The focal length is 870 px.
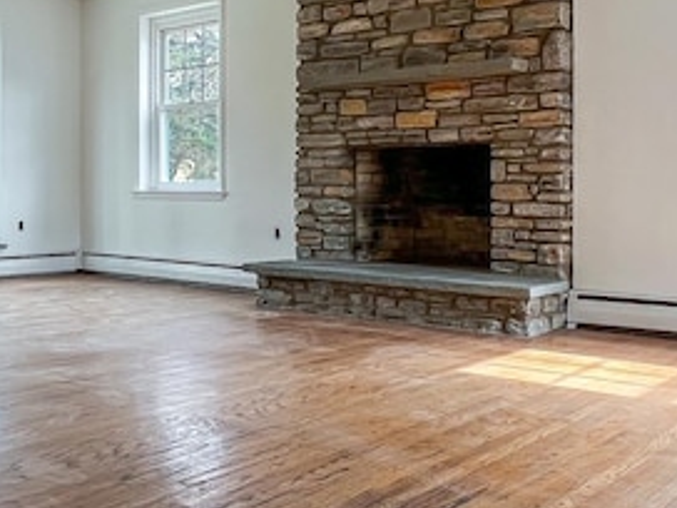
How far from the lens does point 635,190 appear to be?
5.01 metres

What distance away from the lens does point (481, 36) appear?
5.29 m

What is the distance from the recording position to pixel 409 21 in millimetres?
5589

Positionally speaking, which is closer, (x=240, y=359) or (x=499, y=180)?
(x=240, y=359)

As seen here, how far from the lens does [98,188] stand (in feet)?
26.5

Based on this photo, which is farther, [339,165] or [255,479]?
[339,165]

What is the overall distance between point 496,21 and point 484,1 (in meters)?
0.16

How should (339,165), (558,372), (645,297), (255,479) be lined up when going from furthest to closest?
(339,165), (645,297), (558,372), (255,479)

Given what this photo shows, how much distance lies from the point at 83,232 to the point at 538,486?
655 centimetres

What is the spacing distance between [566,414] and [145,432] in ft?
4.97

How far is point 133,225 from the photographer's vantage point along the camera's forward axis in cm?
778

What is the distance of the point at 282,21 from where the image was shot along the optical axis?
6494mm

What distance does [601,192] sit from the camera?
512cm

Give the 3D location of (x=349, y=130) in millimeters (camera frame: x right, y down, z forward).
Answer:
(71, -865, 6001)

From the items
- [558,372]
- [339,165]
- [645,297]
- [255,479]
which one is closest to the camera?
[255,479]

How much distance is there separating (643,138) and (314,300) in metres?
2.27

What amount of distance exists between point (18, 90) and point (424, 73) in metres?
4.11

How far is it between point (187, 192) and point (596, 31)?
11.9 feet

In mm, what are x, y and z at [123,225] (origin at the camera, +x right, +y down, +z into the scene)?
(-1990, -272, 7884)

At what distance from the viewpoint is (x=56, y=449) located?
2.78 meters

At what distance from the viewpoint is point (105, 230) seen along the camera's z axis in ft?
26.4

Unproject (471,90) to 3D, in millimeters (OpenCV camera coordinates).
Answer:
(815, -1018, 5381)
